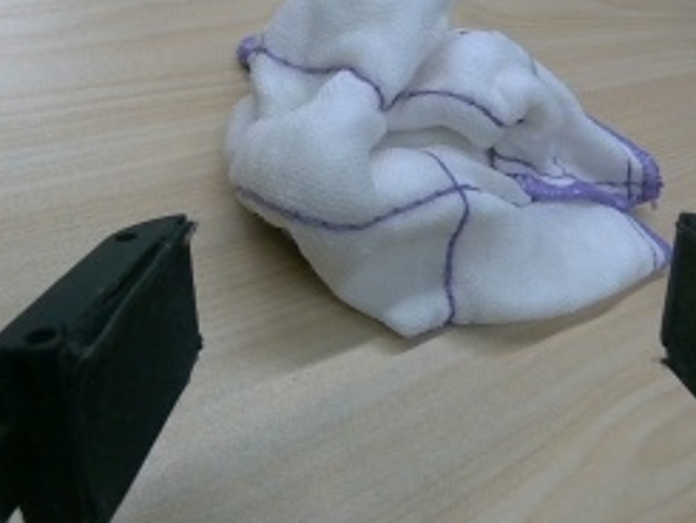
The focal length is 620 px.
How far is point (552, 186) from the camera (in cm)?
19.0
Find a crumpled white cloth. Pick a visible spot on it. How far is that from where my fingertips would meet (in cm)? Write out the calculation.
Where the fingertips would meet: at (436, 243), depth ≈ 11.4 cm
Crumpled white cloth: at (436, 146), depth ≈ 16.4 cm
Forward = object depth − fingertip depth = 16.4 − 11.4 = 5.0 cm
Right of the fingertips ≈ 0.4 cm
Down from the fingertips ≈ -2.2 cm
Total distance = √(forward² + right² + down²) = √(5.0² + 0.4² + (-2.2)²) = 5.5 cm
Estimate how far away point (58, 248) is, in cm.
14.8
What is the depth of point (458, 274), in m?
0.16
